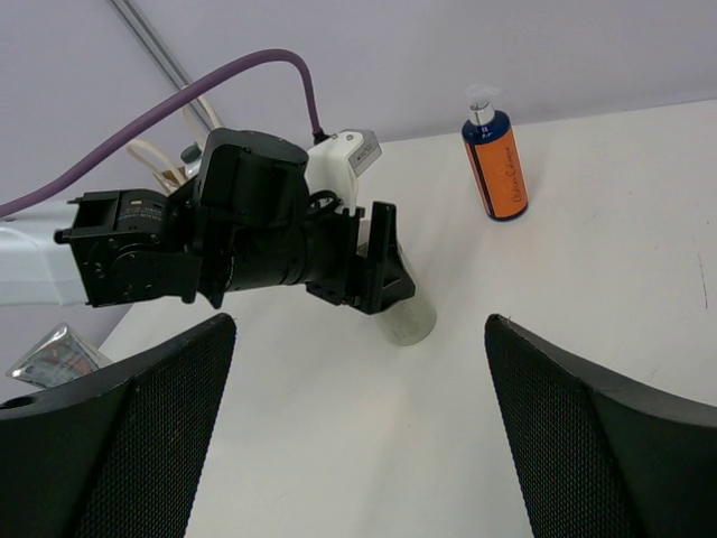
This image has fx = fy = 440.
Do you think the spot at x=612, y=345 or the dark blue cap @ x=192, y=154 is closer to the camera?
spot at x=612, y=345
Do you think the spot at x=608, y=34 or the cylinder @ x=409, y=319 is closer to the camera?
cylinder @ x=409, y=319
Do you think the spot at x=657, y=327 or the spot at x=139, y=154 is closer to the camera?
spot at x=657, y=327
